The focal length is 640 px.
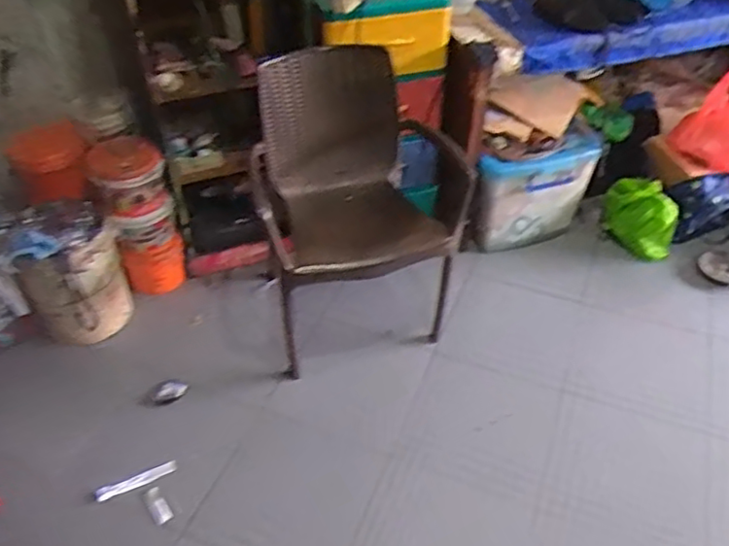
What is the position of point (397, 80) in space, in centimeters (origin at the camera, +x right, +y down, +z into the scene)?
(9.2, -54.7, 182.0)

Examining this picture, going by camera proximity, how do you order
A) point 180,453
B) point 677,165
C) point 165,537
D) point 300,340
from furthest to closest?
point 677,165 → point 300,340 → point 180,453 → point 165,537

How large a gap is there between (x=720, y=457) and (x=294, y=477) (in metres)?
1.189

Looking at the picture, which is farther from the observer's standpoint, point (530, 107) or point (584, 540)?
point (530, 107)

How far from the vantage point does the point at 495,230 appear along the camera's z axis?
2264mm

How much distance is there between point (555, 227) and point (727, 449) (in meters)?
0.904

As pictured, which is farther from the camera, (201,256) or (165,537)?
(201,256)

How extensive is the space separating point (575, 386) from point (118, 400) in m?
1.350

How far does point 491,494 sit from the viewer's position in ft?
5.397

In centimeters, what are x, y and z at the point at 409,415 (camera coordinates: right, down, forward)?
(12.8, 40.4, 182.2)

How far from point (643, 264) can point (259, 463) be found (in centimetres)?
149.2

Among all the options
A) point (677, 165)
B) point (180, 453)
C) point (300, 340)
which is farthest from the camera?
point (677, 165)

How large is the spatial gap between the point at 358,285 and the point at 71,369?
0.873 meters

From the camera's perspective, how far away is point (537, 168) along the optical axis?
2113mm

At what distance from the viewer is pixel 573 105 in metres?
2.203

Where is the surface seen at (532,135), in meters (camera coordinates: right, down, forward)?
(0.548, -0.449, 2.097)

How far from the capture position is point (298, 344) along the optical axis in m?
1.981

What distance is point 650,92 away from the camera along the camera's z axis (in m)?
2.412

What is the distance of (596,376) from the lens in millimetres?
2016

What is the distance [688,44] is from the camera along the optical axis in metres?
2.063

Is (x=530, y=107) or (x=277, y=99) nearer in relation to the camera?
(x=277, y=99)

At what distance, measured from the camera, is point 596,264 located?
2302 millimetres

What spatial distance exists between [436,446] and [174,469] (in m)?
0.698
